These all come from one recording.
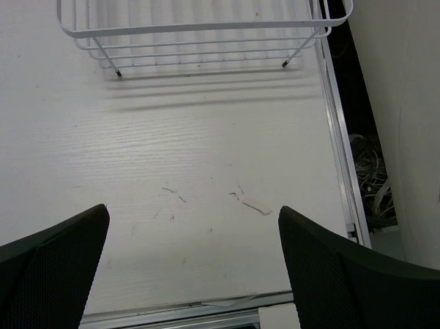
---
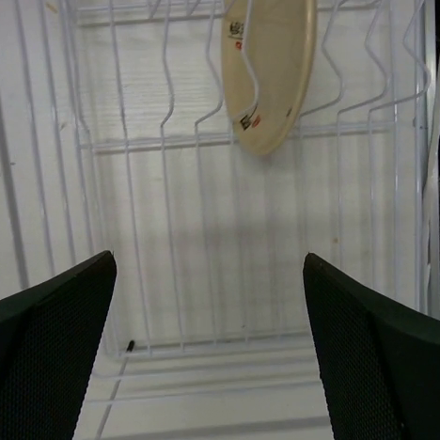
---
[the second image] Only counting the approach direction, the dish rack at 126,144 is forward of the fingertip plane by 18.1 cm.
